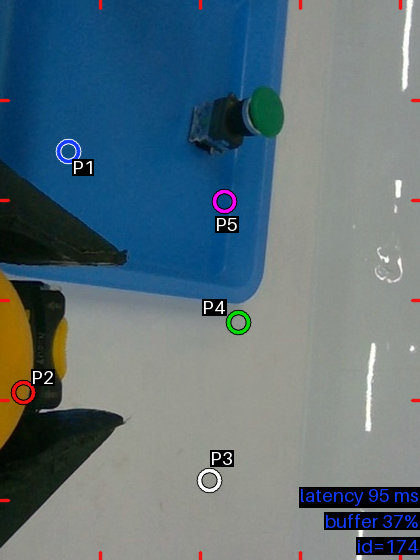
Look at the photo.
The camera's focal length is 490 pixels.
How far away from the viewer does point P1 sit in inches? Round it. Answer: approximately 14 inches
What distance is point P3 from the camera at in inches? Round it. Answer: approximately 18 inches
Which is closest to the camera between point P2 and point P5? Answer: point P2
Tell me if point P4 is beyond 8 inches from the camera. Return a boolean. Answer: true
